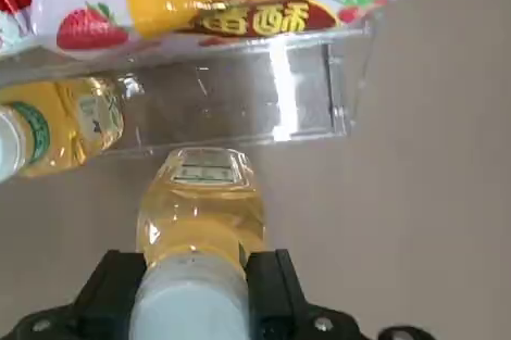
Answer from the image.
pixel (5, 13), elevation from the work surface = 17 centimeters.
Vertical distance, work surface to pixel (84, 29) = 18 centimeters.
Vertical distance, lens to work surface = 36 centimeters.
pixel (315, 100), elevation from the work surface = 0 centimeters.
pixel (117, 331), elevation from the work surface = 26 centimeters.
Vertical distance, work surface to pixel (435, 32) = 0 centimeters.
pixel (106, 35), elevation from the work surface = 17 centimeters.
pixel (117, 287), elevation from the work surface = 25 centimeters.
